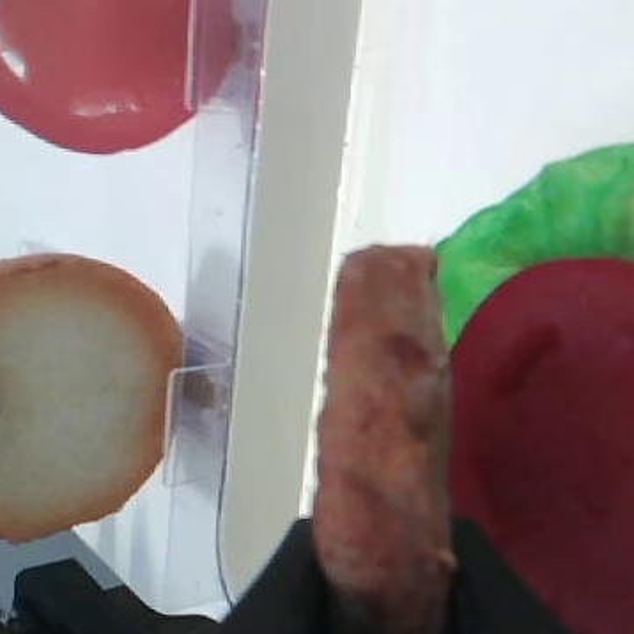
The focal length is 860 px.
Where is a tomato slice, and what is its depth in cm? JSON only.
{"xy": [629, 480], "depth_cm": 15.2}
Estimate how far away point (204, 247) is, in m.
0.29
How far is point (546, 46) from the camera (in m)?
0.19
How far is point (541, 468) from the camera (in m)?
0.17
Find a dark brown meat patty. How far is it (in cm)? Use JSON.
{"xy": [381, 445], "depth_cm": 9.9}
